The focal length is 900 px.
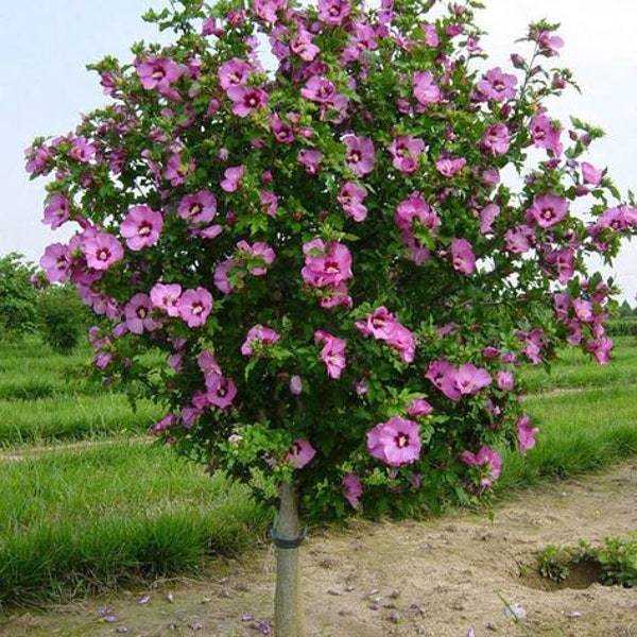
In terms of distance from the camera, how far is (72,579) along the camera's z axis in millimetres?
4137

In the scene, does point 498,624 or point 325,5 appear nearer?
point 325,5

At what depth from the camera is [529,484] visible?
656 centimetres

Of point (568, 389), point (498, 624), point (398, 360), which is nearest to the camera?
point (398, 360)

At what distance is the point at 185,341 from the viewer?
9.02ft

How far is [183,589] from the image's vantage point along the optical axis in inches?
167

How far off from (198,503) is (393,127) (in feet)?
9.62

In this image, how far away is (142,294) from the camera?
2.79 metres

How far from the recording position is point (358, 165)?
2.80 metres

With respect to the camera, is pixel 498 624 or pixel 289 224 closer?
pixel 289 224

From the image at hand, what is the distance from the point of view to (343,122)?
9.80 ft

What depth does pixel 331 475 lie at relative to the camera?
314 centimetres

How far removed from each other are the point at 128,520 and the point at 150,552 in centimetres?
22

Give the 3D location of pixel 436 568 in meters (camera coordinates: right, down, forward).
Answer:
(0.60, 1.27, 4.60)

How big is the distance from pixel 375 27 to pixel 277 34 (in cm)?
46

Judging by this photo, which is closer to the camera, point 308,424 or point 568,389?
point 308,424

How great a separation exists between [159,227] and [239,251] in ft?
0.94

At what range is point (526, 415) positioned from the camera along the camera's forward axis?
320 cm

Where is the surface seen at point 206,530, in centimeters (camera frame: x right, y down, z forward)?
(-57, 107, 456)

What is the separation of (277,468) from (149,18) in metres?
1.56

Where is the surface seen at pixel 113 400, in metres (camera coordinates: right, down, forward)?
(-2.17, 0.87, 9.56)

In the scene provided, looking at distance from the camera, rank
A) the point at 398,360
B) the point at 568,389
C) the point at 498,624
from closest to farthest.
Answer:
the point at 398,360 < the point at 498,624 < the point at 568,389

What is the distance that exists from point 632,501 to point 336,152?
470cm
